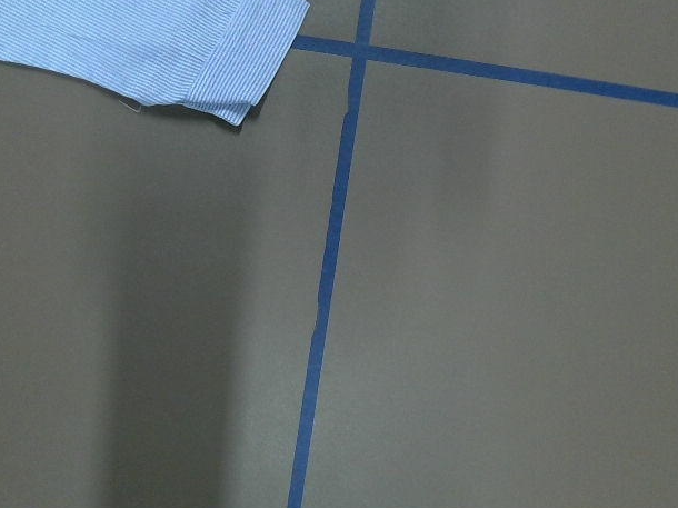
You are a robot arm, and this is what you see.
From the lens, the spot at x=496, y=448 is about 377 mm away.
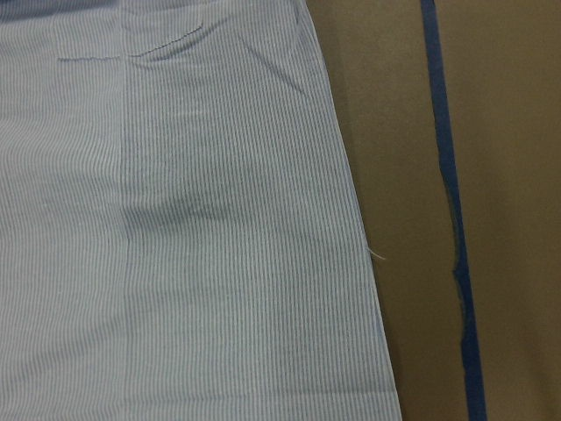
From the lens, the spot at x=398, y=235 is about 252 mm away.
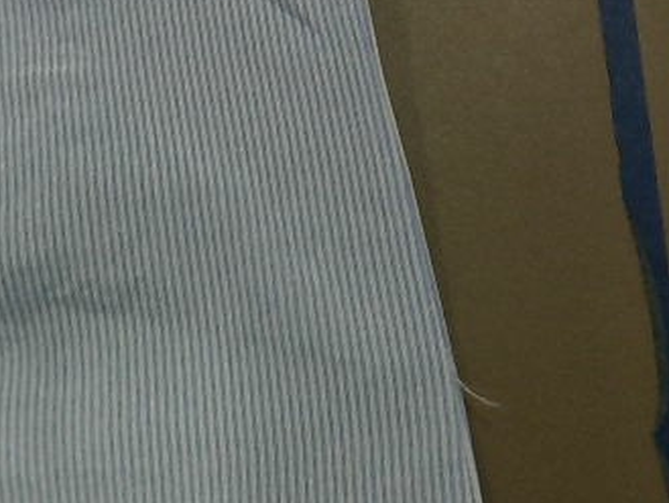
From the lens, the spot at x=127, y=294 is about 263 mm away.
